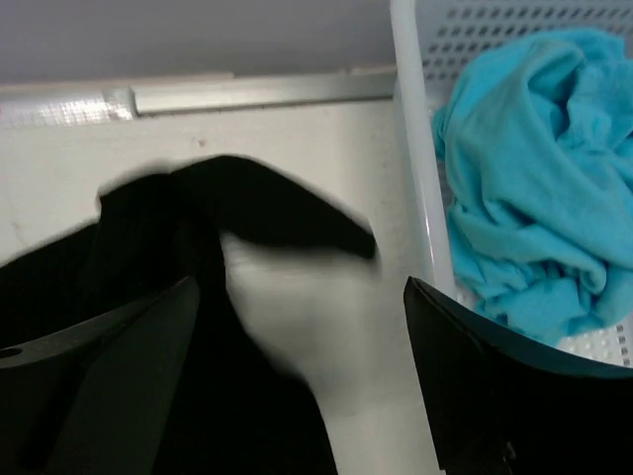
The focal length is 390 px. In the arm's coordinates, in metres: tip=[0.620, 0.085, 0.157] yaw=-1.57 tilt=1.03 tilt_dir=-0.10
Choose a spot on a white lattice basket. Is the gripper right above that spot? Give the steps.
White lattice basket: pixel (438, 34)
Going straight down, the gripper lands at: (278, 290)
Gap right in the picture ≈ 0.095 m
Gap up in the picture ≈ 0.166 m
Picture right, in the arm's axes = (cos(yaw), sin(yaw)) = (cos(-1.57), sin(-1.57)) = (0.001, -1.000)
Picture up, in the arm's axes = (-sin(yaw), cos(yaw)) = (1.000, 0.001)
Move = gap right · picture right + gap up · picture up = 0.095 · (0.001, -1.000) + 0.166 · (1.000, 0.001) = (0.166, -0.095) m
Goal = tip + move = (0.620, 0.085) + (0.166, -0.095) = (0.786, -0.010) m
Length of the move = √(0.166² + (-0.095)²) = 0.191 m
Lined up (within 0.02 m)? 0.191 ≥ 0.02, so no
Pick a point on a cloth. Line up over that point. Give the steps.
Cloth: pixel (532, 129)
Going straight down, the gripper lands at: (278, 290)
Gap right in the picture ≈ 0.126 m
Gap up in the picture ≈ 0.086 m
Picture right, in the arm's axes = (cos(yaw), sin(yaw)) = (cos(-1.57), sin(-1.57)) = (0.001, -1.000)
Picture up, in the arm's axes = (-sin(yaw), cos(yaw)) = (1.000, 0.001)
Move = gap right · picture right + gap up · picture up = 0.126 · (0.001, -1.000) + 0.086 · (1.000, 0.001) = (0.086, -0.126) m
Goal = tip + move = (0.620, 0.085) + (0.086, -0.126) = (0.706, -0.041) m
Length of the move = √(0.086² + (-0.126)²) = 0.153 m
Lined up to begin with (within 0.02 m)? 0.153 ≥ 0.02, so no
